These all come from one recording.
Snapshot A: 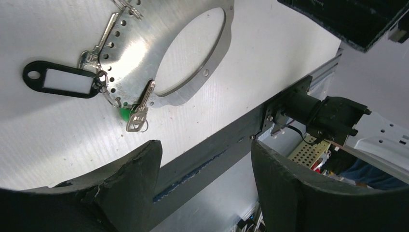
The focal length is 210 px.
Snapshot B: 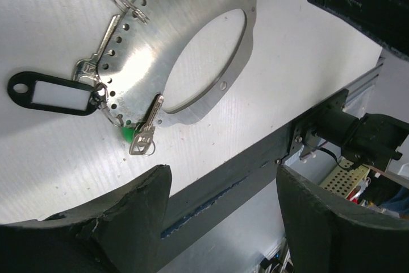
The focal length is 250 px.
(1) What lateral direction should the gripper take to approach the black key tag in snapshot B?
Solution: left
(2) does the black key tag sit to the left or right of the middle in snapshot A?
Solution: left
